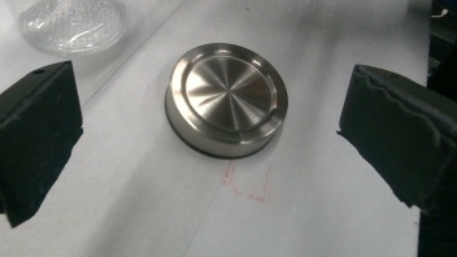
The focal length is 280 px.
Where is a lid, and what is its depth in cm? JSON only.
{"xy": [226, 97], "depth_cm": 16.0}
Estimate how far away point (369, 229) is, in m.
0.150
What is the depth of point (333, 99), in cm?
19.3
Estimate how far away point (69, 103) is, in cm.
7.7
